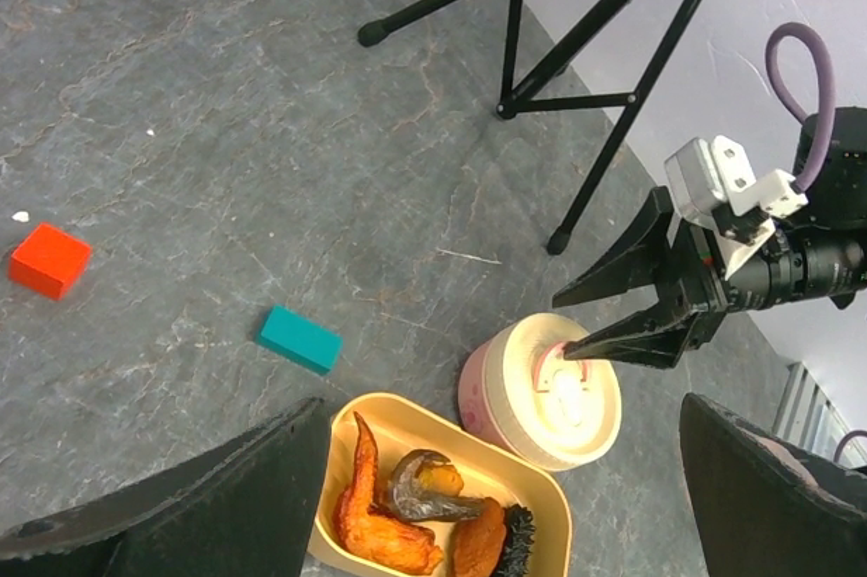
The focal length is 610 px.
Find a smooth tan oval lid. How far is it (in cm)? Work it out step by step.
Position in the image: (559, 390)
Edge pixels: (527, 318), (593, 450)
Apparent size = √((593 - 527)² + (450 - 318)²) = 148 px
Actual size ≈ 10.8 cm
Distance = focal length · actual size / apparent size = 610 · 10.8 / 148 = 44.5 cm
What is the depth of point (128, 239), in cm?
35.8
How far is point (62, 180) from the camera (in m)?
0.35
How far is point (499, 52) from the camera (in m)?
0.69
